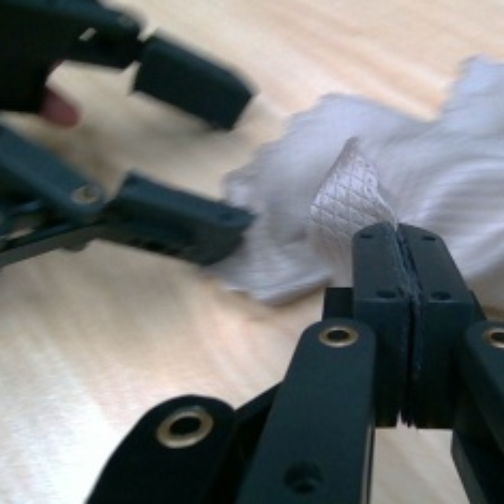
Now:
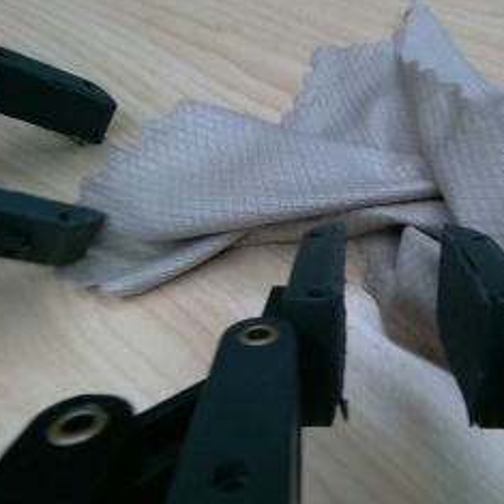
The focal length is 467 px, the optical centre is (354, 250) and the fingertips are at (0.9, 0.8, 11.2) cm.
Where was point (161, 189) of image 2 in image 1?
[304, 189]
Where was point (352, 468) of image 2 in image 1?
out of view
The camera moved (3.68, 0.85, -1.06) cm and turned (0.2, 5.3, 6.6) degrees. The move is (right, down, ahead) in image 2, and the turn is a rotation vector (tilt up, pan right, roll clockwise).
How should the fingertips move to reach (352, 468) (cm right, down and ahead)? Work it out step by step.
Same point in image 1: out of view, so can't triangulate
Depth ≈ 12.1 cm
Right of the camera = (x − centre x) × depth / focal length = (352 − 354) × 12.1 / 467 = -0.1 cm
Down from the camera = (y − centre y) × depth / focal length = (468 − 250) × 12.1 / 467 = 5.6 cm
From the fingertips = (right, down, depth) − fingertips = (-0.1, 5.6, 12.1) − (0.9, 0.8, 11.2) = (-1.0, 4.8, 0.9) cm
Would the fingertips close on that exact spot? no
